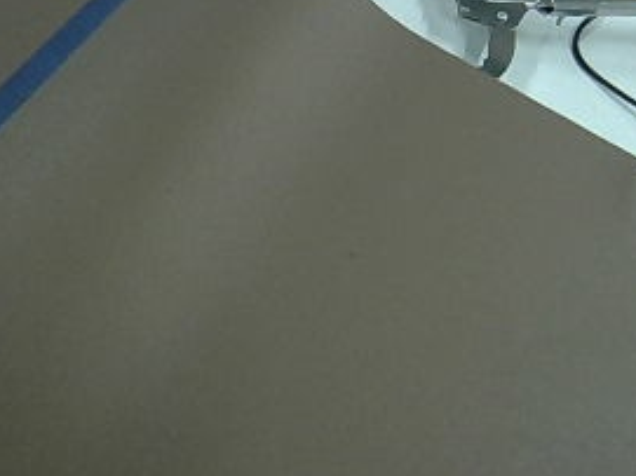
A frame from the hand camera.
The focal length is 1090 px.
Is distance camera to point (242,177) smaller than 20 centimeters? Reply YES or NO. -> NO
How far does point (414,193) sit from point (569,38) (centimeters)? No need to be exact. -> Close to 30 centimeters.
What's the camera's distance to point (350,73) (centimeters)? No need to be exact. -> The depth is 41 centimeters.
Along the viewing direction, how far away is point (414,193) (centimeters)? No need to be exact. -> Somewhere near 38 centimeters.
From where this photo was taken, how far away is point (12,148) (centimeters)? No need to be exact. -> The camera is 34 centimeters from point (12,148).
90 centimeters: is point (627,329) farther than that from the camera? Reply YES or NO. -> NO
